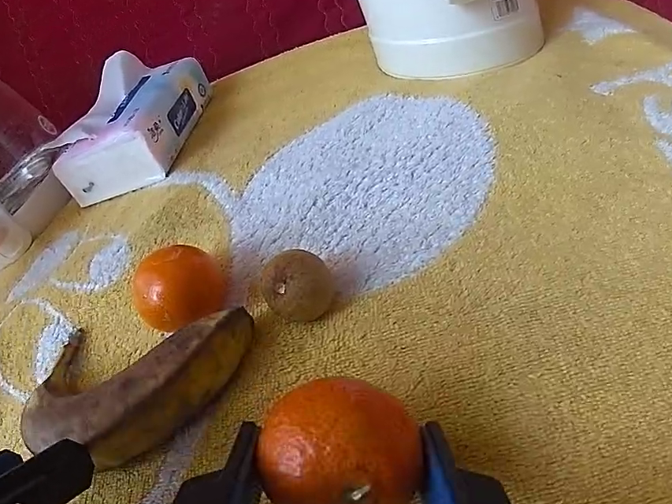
<question>Let me check the distance from the orange at column 339, row 447 to the small brown fruit at column 295, row 284. Answer in a sentence.</question>
<answer>The estimated distance from the small brown fruit at column 295, row 284 to the orange at column 339, row 447 is 81 mm.</answer>
<question>Pick the farther one: the orange at column 339, row 447 or the banana. Answer in a sentence.</question>
<answer>Measured from the camera, the farther of the orange at column 339, row 447 and the banana is the banana.</answer>
<question>Before I pick it up, is the small brown fruit at column 295, row 284 wider than 50 mm? Reply YES or NO.</question>
<answer>NO</answer>
<question>depth from camera for the small brown fruit at column 295, row 284
Answer in a sentence.</question>
<answer>From the lens, the small brown fruit at column 295, row 284 is about 168 mm away.</answer>
